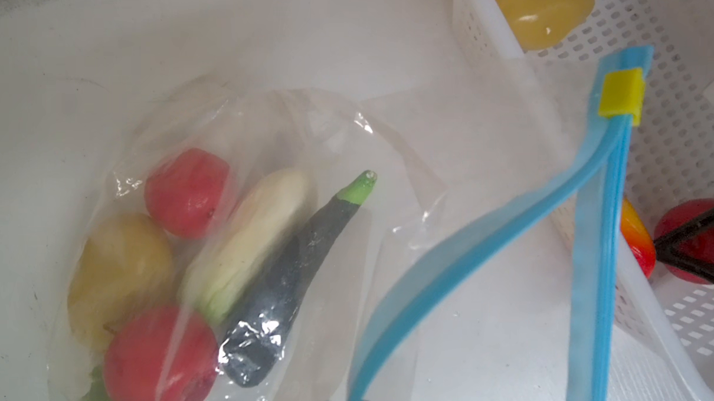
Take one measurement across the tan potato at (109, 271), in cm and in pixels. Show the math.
Physical span ~ 5.8 cm
Opposite edges: (86, 241), (139, 311)
Span in the image = sqrt((139 - 86)**2 + (311 - 241)**2) = 88 px
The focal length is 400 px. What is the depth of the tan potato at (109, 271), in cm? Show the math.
Depth = focal length * physical span / span in the image = 400 * 5.8 / 88 = 26.4 cm
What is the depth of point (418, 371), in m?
0.31
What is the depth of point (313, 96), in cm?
33.2
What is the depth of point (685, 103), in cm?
35.1
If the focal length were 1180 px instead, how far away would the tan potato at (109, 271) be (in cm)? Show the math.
Depth = focal length * physical span / span in the image = 1180 * 5.8 / 88 = 77.8 cm
